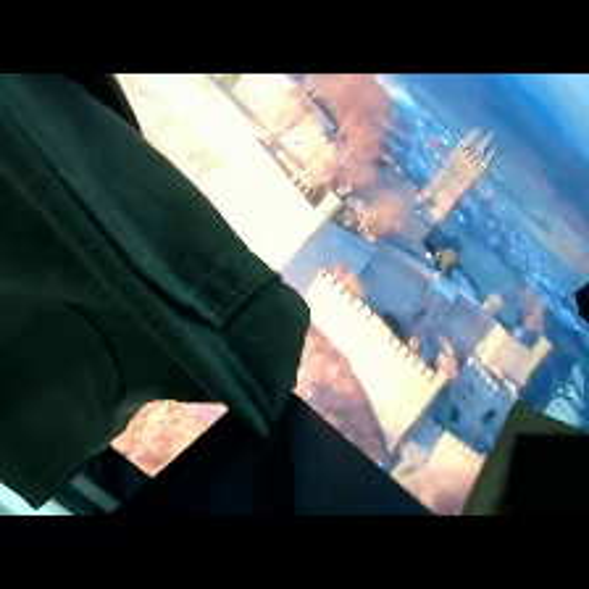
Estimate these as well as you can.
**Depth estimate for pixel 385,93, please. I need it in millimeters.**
573 millimeters

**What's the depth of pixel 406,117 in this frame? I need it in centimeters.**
57.9 centimeters

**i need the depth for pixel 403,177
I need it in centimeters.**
58.0 centimeters

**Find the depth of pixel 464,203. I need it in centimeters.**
59.7 centimeters

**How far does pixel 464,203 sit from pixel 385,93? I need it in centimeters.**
13.2 centimeters

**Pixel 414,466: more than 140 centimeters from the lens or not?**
No

